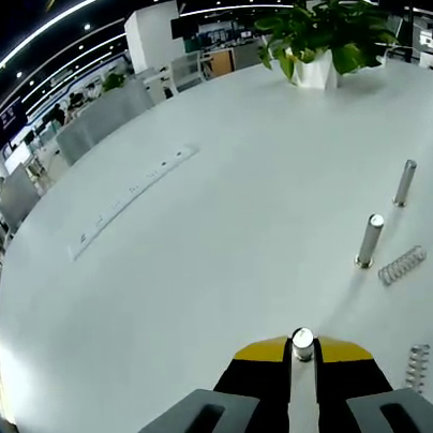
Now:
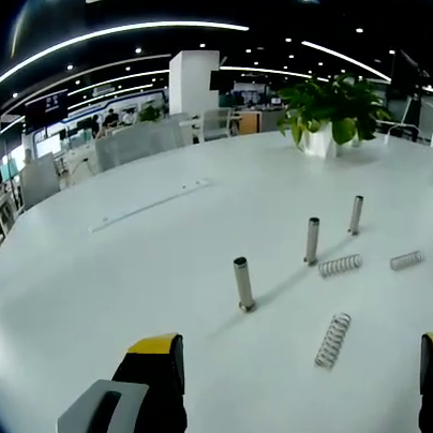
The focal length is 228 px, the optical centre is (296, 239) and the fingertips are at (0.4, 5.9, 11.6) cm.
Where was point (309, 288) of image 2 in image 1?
[374, 305]
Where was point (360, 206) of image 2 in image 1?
[411, 176]
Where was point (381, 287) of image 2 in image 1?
out of view
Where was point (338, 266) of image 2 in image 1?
[400, 268]
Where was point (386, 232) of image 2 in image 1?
out of view
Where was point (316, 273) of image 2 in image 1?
[375, 280]
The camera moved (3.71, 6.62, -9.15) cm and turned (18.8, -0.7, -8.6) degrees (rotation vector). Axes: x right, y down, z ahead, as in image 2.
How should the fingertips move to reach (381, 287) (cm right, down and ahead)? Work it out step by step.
Match in image 1: out of view, so can't triangulate
Estimated depth ≈ 23.5 cm
Right of the camera ≈ 9.3 cm
Down from the camera ≈ 5.3 cm
From the fingertips = (right, down, depth) - fingertips = (9.3, 5.3, 23.5) - (0.4, 5.9, 11.6) = (8.9, -0.6, 11.9) cm
Between the fingers? no
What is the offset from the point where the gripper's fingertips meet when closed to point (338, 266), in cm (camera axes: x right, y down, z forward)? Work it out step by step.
Match in image 1: (400, 268)
Lens distortion: noticeable, but triangulation still works here
With the camera's turn undone = (400, 268) rotated by (-18.8, 0.7, 8.6) degrees = (404, 369)
Shift in y = 369 - 266 = 103 px
Pixels from centre = 369 - 239 = 130 px
Depth = (focal length * move down - pixels from centre * move ahead) / shift = (228 * 6.62 - 130 * (-9.15)) / 103 = (1509.36 - (-1189.5)) / 103 = 2698.86 / 103 = 26.2 cm
Right of the camera = (x - centre x) * depth / focal length = (338 - 296) * 26.2 / 228 = 4.8 cm
Down from the camera = (y - centre y) * depth / focal length = (266 - 239) * 26.2 / 228 = 3.1 cm
From the fingertips = (right, down, depth) - fingertips = (4.8, 3.1, 26.2) - (0.4, 5.9, 11.6) = (4.4, -2.8, 14.6) cm
Between the fingers? no
